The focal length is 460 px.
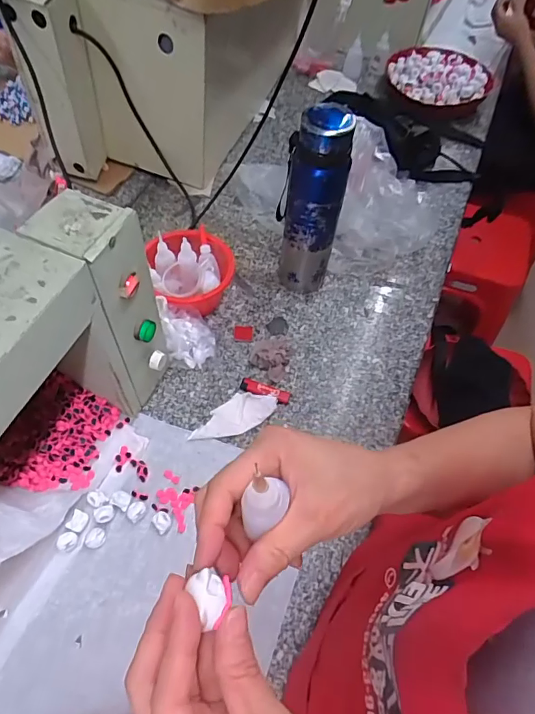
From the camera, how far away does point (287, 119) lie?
1.093 metres

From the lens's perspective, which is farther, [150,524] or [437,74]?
[437,74]

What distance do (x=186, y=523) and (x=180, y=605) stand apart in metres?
0.406

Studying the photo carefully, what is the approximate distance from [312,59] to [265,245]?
23.48 inches

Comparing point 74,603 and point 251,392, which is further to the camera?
point 251,392

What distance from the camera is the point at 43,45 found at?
2.433 feet

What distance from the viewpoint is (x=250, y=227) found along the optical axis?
0.892m

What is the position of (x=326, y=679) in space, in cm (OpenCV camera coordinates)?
(5.0, 27.3, 36.0)

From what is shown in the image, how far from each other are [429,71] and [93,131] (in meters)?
0.747

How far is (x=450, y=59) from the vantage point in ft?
3.710

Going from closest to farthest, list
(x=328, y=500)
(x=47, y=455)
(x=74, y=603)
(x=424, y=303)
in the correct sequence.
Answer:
(x=328, y=500) → (x=74, y=603) → (x=47, y=455) → (x=424, y=303)

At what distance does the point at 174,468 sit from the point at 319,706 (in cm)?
34.1

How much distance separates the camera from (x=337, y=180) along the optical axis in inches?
25.30

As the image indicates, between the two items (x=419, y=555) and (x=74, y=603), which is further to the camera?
(x=74, y=603)

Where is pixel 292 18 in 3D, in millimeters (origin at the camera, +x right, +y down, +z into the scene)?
(51, -733, 1105)

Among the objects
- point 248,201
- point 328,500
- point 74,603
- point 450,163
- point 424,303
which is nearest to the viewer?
point 328,500

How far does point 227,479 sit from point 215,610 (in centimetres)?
6.3

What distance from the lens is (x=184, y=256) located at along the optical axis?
752mm

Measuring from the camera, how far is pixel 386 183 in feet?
2.713

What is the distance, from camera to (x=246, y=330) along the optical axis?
0.758 meters

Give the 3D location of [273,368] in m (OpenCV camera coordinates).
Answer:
(0.007, 0.022, 0.705)

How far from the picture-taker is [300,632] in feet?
1.656

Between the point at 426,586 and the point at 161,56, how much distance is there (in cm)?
85.4
